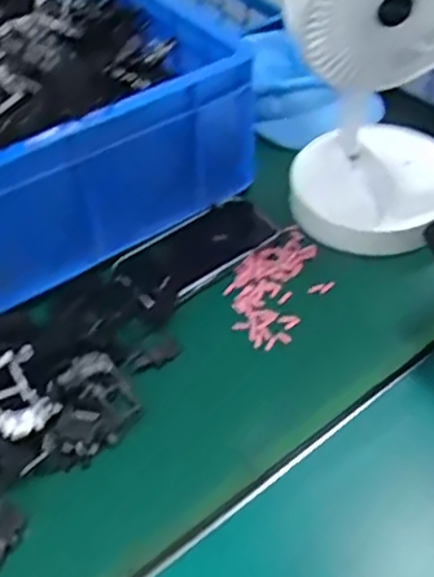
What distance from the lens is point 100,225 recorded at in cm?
65.6

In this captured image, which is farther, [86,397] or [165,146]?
[165,146]

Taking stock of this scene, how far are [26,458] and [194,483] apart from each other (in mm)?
125

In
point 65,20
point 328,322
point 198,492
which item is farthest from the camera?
point 65,20

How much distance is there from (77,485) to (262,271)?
0.248 meters

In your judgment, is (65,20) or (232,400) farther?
(65,20)

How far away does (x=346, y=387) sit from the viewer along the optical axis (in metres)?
0.607

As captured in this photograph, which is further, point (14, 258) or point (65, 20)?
point (65, 20)

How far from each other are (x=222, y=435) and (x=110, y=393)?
0.094 meters

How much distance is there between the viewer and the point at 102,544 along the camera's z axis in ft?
1.749

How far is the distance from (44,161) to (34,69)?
7.2 cm

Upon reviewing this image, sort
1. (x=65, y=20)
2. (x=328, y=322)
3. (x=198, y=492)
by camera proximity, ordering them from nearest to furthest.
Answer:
1. (x=198, y=492)
2. (x=328, y=322)
3. (x=65, y=20)

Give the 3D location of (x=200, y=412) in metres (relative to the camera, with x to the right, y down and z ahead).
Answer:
(-0.013, 0.098, 0.601)

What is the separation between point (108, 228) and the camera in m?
0.662

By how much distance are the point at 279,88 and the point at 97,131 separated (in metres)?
0.258

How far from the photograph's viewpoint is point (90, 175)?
2.077ft

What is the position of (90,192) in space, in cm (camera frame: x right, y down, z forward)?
(-10.7, -8.1, 63.9)

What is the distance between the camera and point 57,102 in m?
0.608

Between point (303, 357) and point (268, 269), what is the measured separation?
97 millimetres

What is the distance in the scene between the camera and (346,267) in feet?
2.227

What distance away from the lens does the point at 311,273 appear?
26.33 inches

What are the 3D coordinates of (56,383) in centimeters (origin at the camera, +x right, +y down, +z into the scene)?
(-12.5, 7.4, 59.6)

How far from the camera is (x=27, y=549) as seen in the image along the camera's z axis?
20.56 inches
